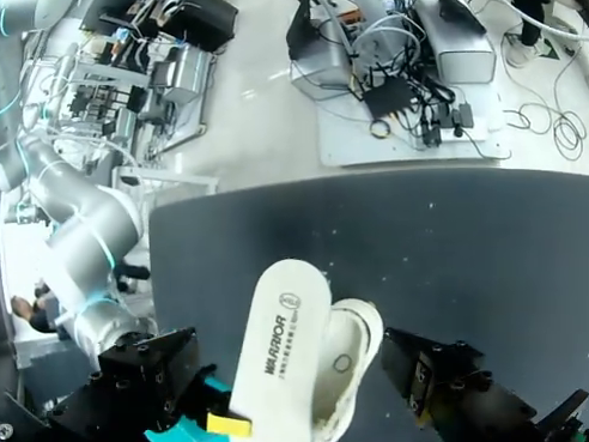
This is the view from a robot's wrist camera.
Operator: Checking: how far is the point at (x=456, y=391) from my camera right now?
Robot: 0.047 m
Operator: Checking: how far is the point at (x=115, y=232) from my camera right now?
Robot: 0.268 m
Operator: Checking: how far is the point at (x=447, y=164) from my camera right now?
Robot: 0.801 m
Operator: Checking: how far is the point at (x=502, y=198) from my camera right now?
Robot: 0.202 m
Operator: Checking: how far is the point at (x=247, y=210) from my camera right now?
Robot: 0.405 m
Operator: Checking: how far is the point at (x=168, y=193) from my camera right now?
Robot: 1.665 m
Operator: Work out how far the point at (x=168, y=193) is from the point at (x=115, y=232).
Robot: 1.569 m
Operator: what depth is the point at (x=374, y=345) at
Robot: 0.262 m
